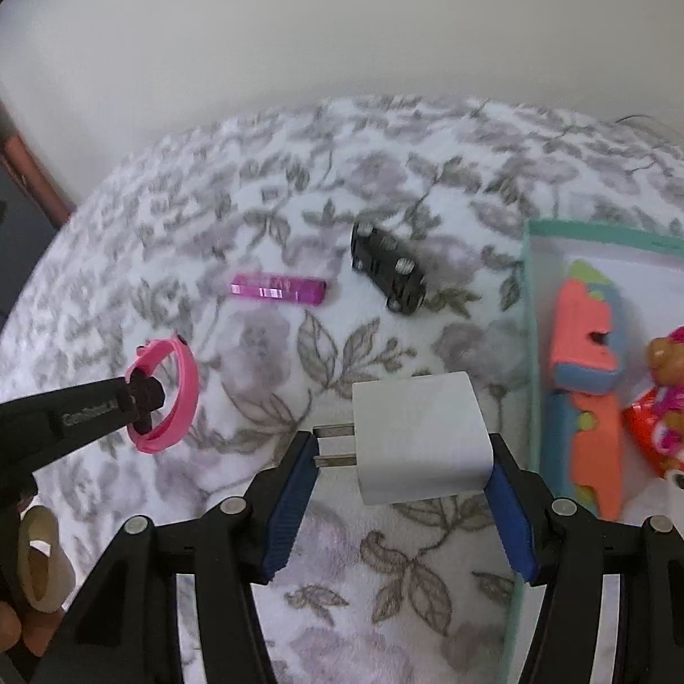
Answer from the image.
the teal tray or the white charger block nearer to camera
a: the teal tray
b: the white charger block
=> b
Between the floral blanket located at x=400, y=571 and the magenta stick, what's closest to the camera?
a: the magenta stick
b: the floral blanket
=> b
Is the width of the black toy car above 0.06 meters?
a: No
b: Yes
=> a
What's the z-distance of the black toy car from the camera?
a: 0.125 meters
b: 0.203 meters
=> b
